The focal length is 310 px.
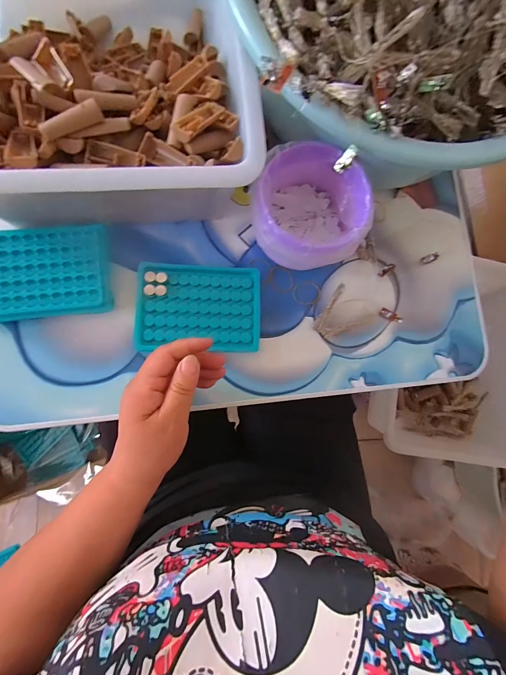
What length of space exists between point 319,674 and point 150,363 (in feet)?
0.730

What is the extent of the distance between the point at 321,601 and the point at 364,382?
22.6 cm

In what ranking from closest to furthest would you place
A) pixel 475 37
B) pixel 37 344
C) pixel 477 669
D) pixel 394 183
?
pixel 477 669 < pixel 475 37 < pixel 37 344 < pixel 394 183

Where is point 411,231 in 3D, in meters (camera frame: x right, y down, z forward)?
(0.208, -0.139, 0.410)

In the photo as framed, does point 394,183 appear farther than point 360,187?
Yes

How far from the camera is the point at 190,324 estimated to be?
1.122 ft

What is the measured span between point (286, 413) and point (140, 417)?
9.10 inches

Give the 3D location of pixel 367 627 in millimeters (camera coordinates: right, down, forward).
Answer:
(66, 169, 181)

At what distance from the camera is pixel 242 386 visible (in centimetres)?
35.9

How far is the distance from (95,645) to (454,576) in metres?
0.785

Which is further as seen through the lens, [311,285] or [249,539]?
[311,285]

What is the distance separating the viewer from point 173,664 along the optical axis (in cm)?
17.0

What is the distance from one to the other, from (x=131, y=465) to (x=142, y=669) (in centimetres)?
11.7

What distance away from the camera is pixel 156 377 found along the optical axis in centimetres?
25.7

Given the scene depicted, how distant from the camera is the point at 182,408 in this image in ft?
0.848

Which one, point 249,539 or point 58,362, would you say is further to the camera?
point 58,362

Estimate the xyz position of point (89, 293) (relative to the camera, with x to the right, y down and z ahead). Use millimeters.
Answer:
(-166, -45, 317)

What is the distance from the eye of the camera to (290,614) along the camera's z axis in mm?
190

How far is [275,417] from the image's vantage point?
430mm

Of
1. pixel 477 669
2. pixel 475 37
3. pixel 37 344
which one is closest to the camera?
pixel 477 669

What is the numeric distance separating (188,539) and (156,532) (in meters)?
0.076

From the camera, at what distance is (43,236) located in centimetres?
31.9

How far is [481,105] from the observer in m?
0.299
